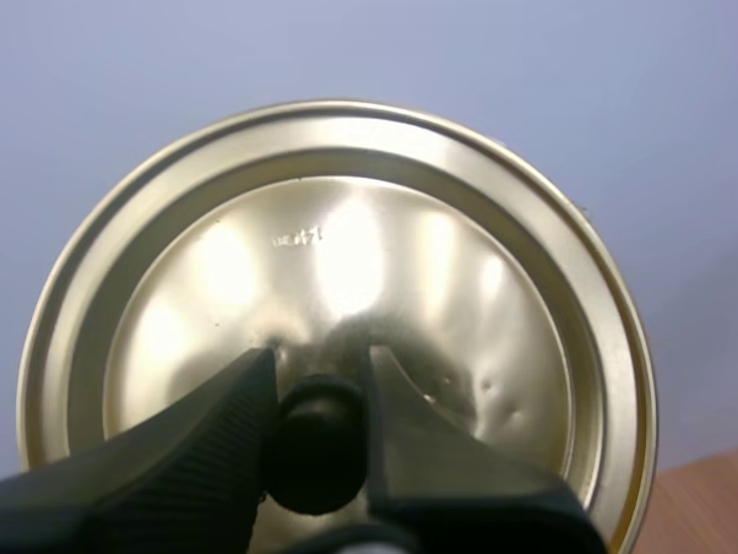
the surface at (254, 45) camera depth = 23.9 cm
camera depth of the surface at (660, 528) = 50.4 cm
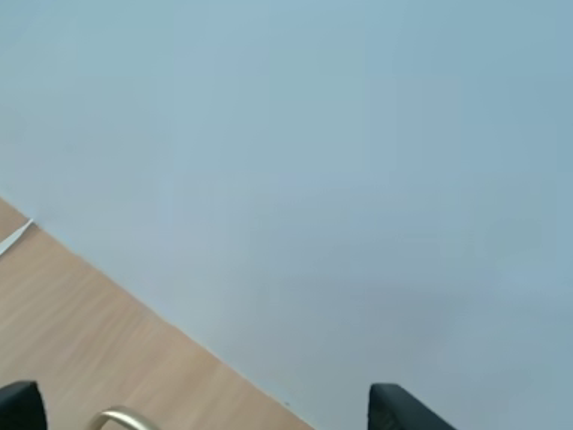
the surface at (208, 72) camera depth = 26.7 cm
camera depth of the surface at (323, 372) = 37.4 cm
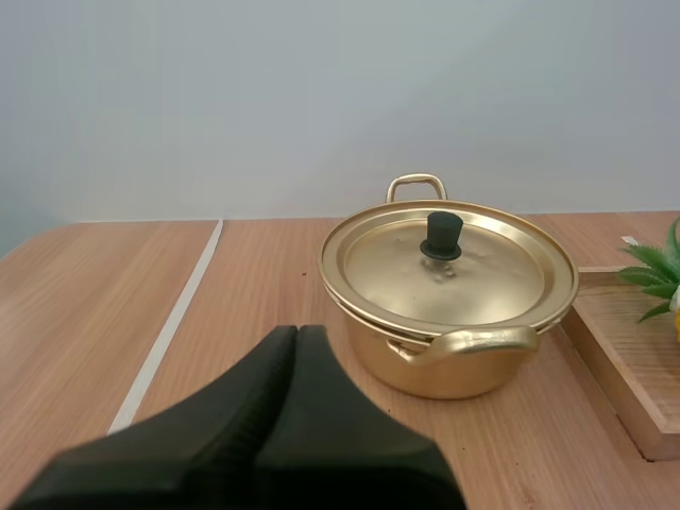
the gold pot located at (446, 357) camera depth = 20.7 cm
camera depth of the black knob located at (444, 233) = 27.2 cm
